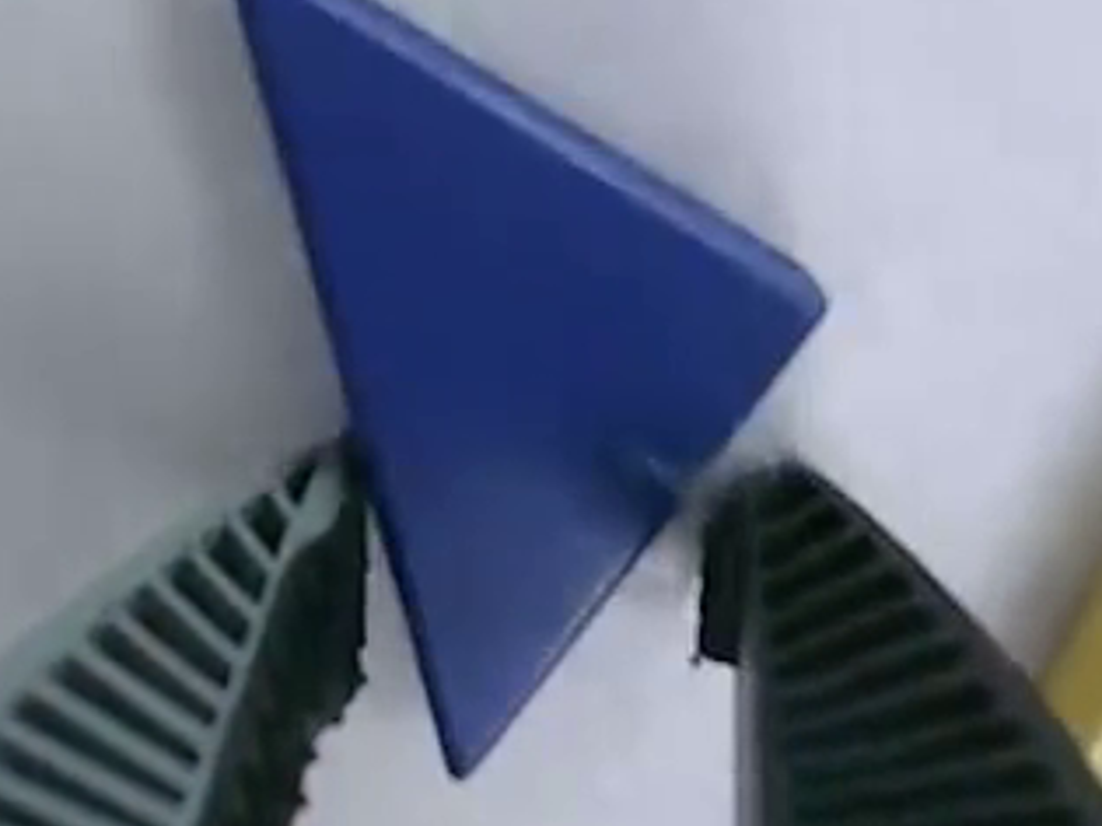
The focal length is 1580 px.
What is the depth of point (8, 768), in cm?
9.1
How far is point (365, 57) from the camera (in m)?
0.104
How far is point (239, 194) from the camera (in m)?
0.111
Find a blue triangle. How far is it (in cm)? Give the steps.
Pixel: (557, 334)
Opposite edges: (336, 353), (754, 237)
Span in the image = √((754 - 336)² + (353 - 237)²) = 434 px
Actual span ≈ 3.0 cm
Distance = focal length · actual span / span in the image = 1580 · 3.0 / 434 = 10.9 cm
